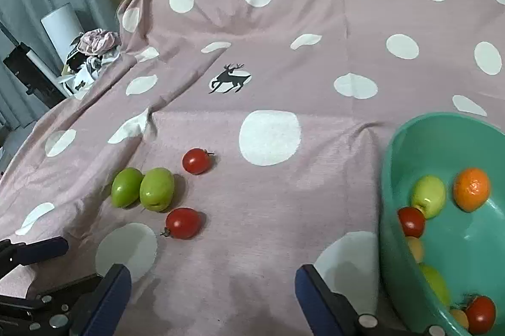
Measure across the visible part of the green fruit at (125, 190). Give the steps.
Real size: about 4.5 cm
Opposite edges: (121, 207), (131, 167)
Size in pixels = sqrt((131 - 121)^2 + (207 - 167)^2) = 41 px
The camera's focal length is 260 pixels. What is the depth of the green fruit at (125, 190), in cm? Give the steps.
Depth = focal length * real size / size in pixels = 260 * 4.5 / 41 = 28.5 cm
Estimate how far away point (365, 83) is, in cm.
31.8
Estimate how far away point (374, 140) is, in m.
0.214
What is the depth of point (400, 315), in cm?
12.7
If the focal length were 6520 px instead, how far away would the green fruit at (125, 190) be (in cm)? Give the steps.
Depth = focal length * real size / size in pixels = 6520 * 4.5 / 41 = 715.6 cm
